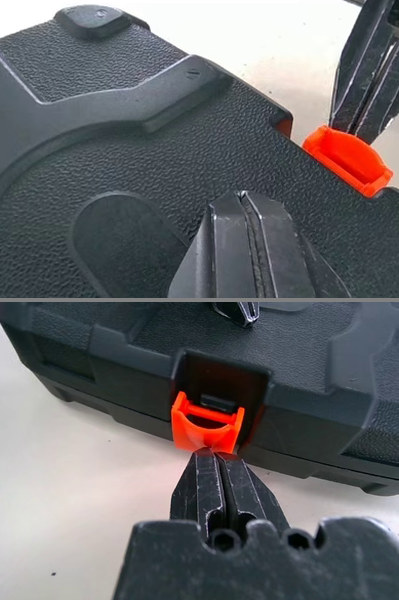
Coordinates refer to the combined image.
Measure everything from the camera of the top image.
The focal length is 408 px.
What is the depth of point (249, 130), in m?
0.12
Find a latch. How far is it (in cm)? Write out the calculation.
Location: (350, 158)
Edge pixels: (314, 131), (386, 185)
Apparent span = sqrt((386 - 314)**2 + (185 - 131)**2) = 90 px
Real span ~ 2.8 cm
Depth = focal length * real span / apparent span = 408 * 2.8 / 90 = 12.7 cm
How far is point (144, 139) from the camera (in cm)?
12.0
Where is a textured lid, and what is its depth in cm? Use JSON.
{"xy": [85, 276], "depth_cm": 9.5}
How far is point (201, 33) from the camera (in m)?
0.25
